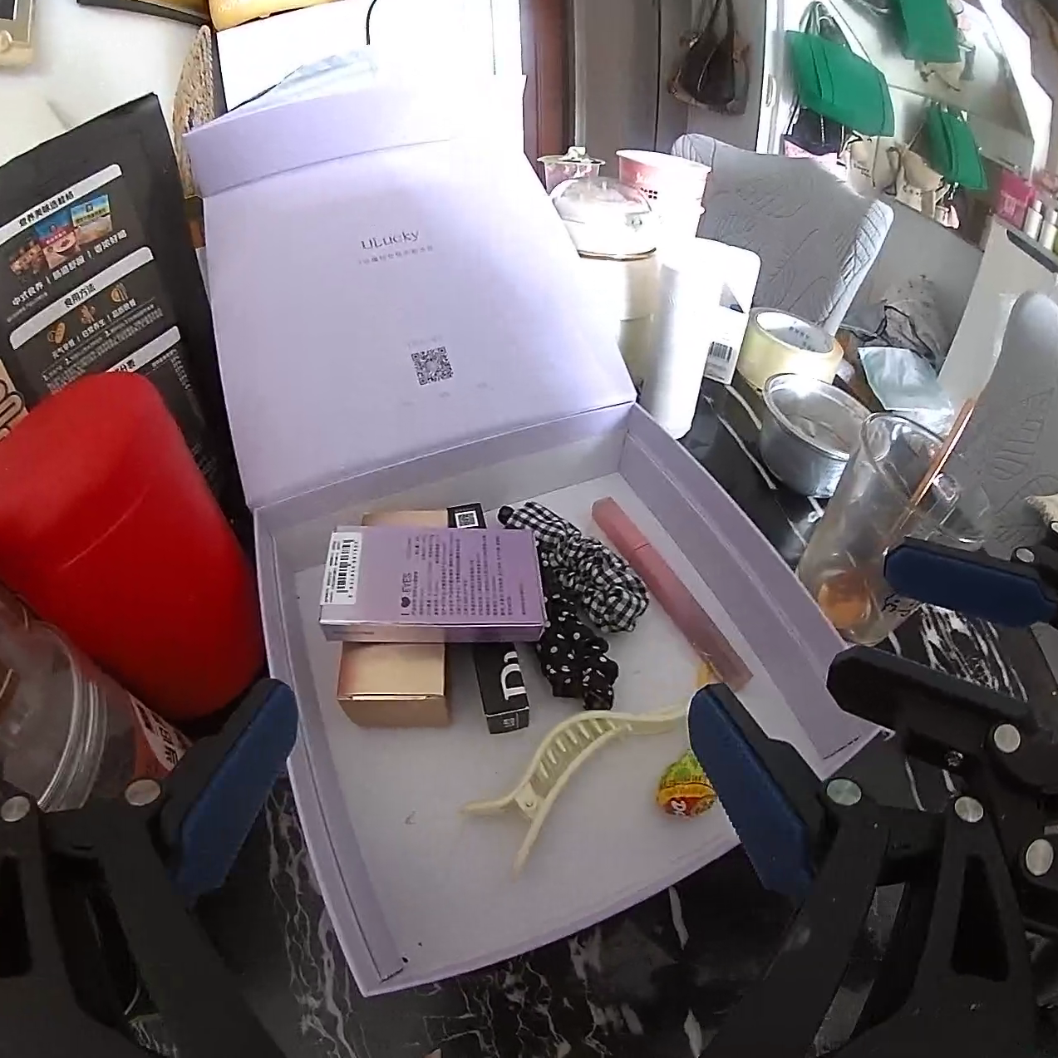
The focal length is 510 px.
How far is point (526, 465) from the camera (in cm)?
28.7
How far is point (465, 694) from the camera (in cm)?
22.9
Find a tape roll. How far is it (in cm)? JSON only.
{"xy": [779, 343], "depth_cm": 36.1}
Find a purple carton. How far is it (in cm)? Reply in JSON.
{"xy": [396, 583], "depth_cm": 20.4}
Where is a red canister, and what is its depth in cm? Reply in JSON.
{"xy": [95, 512], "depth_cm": 13.4}
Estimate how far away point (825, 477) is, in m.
0.285
